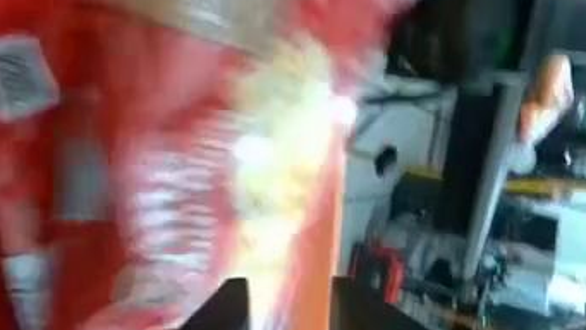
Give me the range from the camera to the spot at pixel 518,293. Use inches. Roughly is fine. 169 inches.
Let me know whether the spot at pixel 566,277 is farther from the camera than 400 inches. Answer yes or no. No.
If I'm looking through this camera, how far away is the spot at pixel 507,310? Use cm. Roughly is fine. 422 centimeters.
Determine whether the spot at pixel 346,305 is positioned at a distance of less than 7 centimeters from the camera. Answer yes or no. No.
